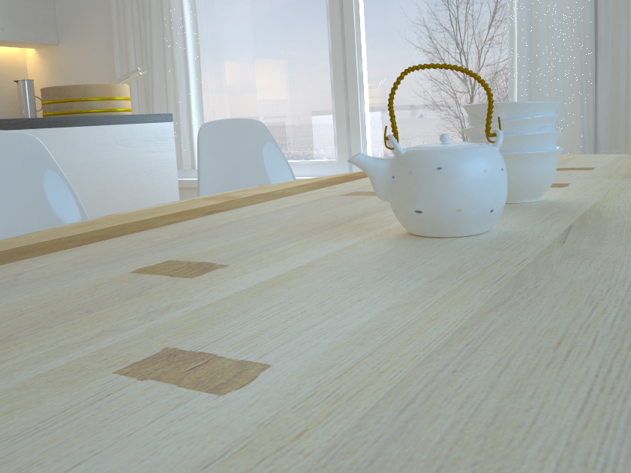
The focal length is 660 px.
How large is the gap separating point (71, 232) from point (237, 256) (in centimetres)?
40

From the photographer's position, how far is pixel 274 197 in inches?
52.8

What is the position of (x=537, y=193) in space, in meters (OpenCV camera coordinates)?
(0.35, -0.07, 1.04)

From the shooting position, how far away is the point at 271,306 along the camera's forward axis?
0.55 metres

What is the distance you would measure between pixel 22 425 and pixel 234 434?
0.12 meters

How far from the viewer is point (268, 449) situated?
1.04ft

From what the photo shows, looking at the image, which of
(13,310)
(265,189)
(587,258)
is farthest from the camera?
(265,189)

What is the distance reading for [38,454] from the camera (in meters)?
0.32

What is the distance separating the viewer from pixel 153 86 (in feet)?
13.7

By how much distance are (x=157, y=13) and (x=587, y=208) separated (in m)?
3.72

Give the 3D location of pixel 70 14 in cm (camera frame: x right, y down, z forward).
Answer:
(-176, -159, 463)

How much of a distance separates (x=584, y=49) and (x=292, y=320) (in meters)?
2.82

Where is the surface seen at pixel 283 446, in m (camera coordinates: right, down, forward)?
(-0.01, 0.10, 0.32)

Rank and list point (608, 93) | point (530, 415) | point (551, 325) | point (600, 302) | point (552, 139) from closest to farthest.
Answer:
1. point (530, 415)
2. point (551, 325)
3. point (600, 302)
4. point (552, 139)
5. point (608, 93)

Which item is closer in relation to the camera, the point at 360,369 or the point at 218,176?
the point at 360,369

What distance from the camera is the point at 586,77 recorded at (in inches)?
115

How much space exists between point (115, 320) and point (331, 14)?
3404 mm

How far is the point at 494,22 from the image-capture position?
326 cm

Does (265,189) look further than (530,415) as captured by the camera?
Yes

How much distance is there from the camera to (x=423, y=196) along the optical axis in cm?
78

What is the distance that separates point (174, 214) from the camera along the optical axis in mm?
1170

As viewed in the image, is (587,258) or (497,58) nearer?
(587,258)

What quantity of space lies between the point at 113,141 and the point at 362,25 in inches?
64.4
